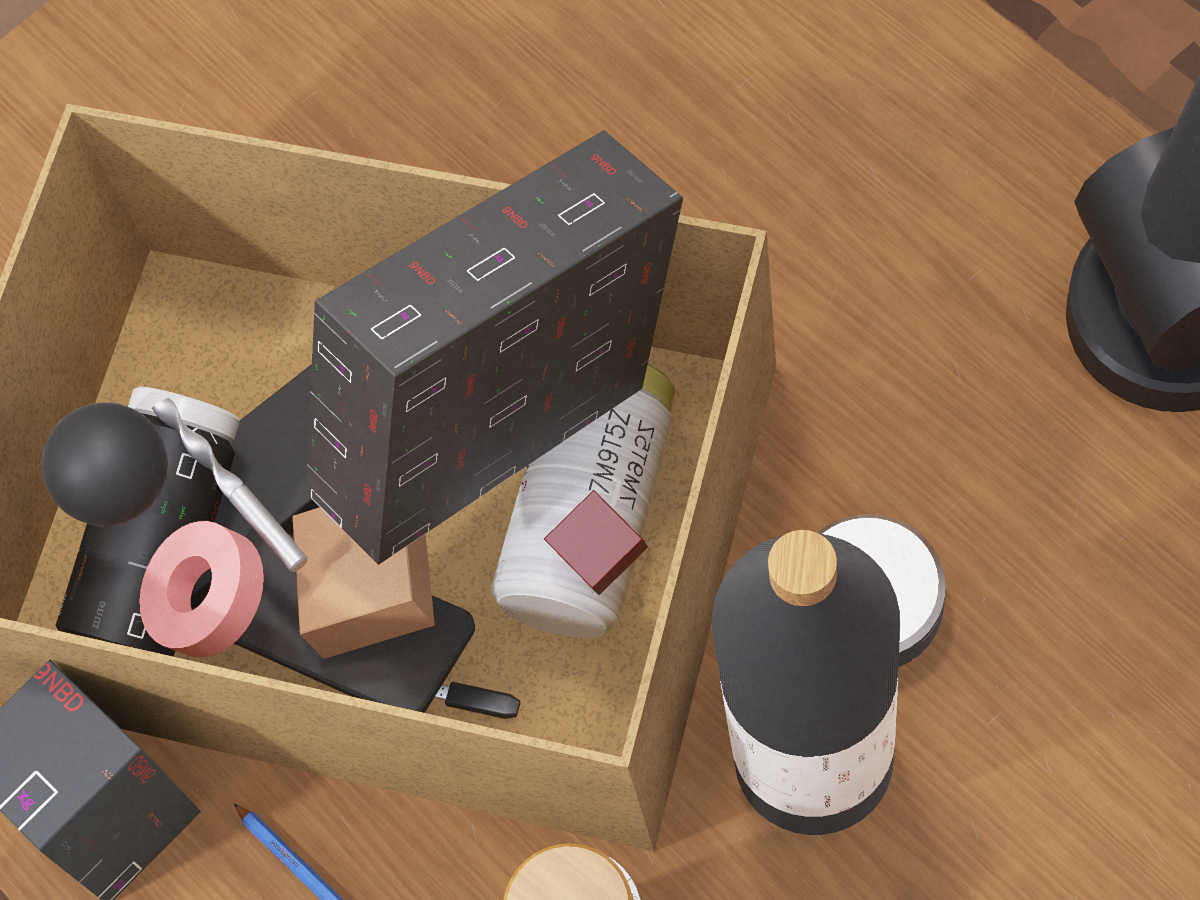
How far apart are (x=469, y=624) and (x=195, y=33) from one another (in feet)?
1.542

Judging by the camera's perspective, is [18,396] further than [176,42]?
No

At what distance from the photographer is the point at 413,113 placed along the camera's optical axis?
155.9cm

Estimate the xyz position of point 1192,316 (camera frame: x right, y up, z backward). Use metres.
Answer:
(0.316, 0.071, -1.323)

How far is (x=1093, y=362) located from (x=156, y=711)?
565 millimetres

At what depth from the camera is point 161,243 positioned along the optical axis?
1520 millimetres

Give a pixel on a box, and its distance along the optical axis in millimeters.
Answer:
(84, 786), 1272 millimeters

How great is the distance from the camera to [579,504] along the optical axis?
1.317m

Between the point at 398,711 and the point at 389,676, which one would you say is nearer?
the point at 398,711

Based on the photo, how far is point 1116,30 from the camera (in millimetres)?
2312

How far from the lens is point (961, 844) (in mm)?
1345

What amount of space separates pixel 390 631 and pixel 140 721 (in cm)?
15.6

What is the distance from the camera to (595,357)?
4.315ft

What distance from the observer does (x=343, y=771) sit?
1372mm

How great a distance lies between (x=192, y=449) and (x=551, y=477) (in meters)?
0.198

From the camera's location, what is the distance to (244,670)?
1421mm

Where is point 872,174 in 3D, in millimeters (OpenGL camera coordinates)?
(166, 168, -1511)
